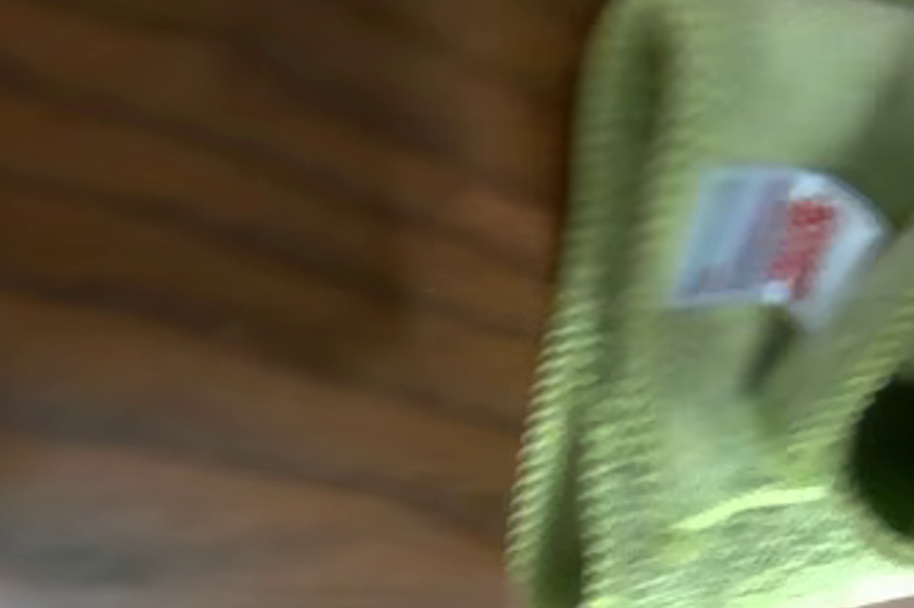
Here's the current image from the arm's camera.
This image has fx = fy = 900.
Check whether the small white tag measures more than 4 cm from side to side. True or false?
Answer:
false
